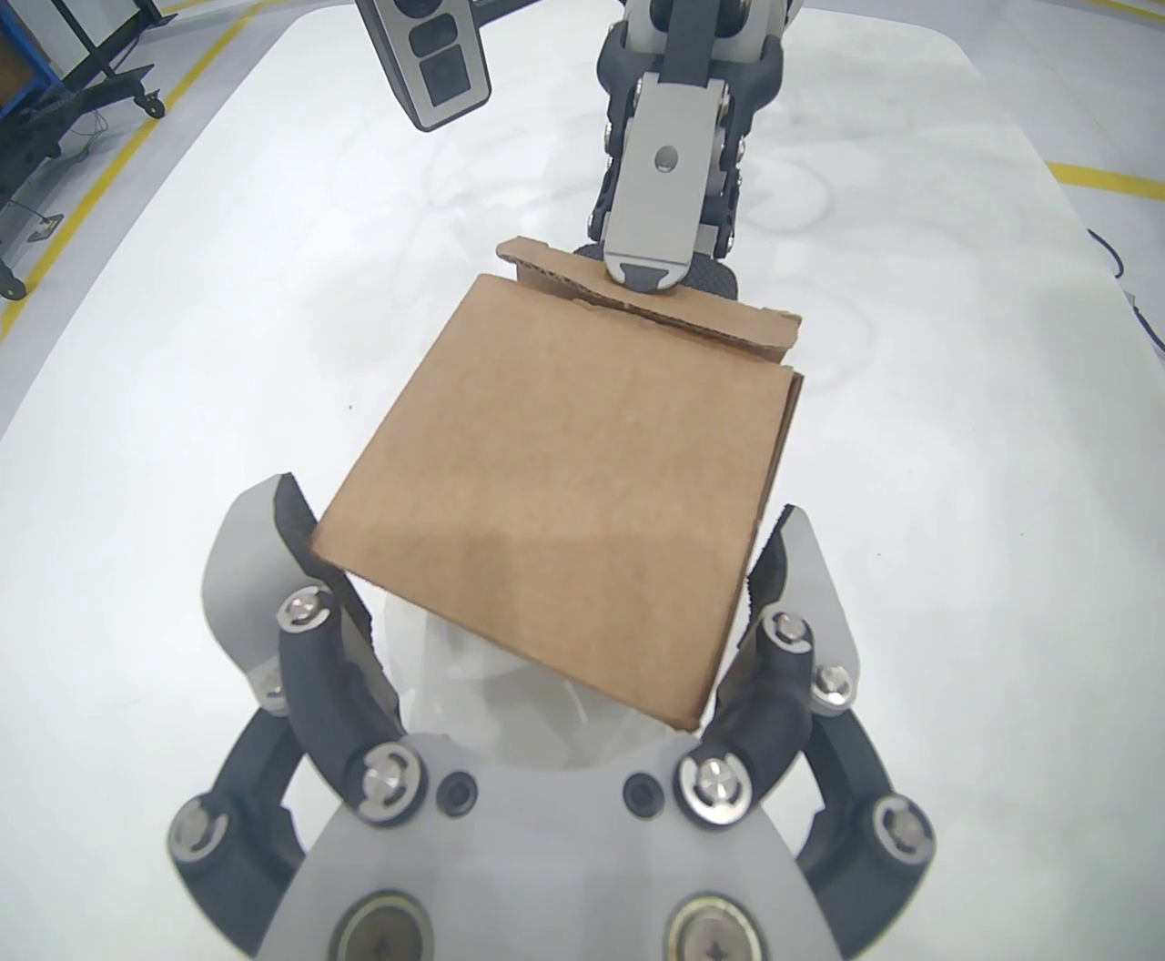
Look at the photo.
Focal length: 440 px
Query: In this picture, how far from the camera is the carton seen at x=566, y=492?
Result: About 3.7 in
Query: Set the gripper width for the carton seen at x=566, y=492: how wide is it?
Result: About 3.5 in
